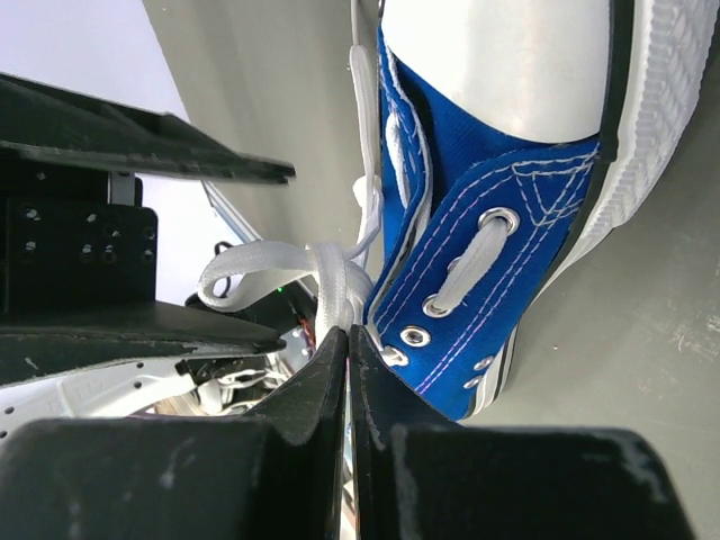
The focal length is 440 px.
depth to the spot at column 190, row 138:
15.7cm
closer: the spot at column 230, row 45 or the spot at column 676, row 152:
The spot at column 676, row 152
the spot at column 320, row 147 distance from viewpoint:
28.3cm
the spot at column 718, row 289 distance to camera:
11.6cm
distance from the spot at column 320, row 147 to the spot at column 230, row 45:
12.1cm
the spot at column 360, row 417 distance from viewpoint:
7.6cm
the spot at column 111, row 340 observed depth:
12.3cm
